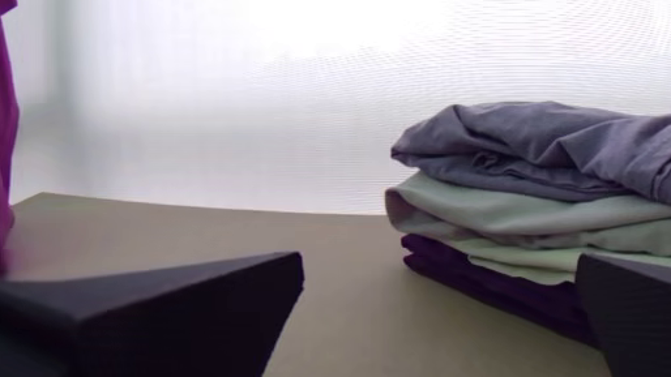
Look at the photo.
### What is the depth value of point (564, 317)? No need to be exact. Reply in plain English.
283 mm from the camera.

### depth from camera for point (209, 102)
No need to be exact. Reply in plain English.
710 mm or so.

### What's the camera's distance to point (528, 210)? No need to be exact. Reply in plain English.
Its depth is about 301 mm.

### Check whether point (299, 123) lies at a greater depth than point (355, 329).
yes

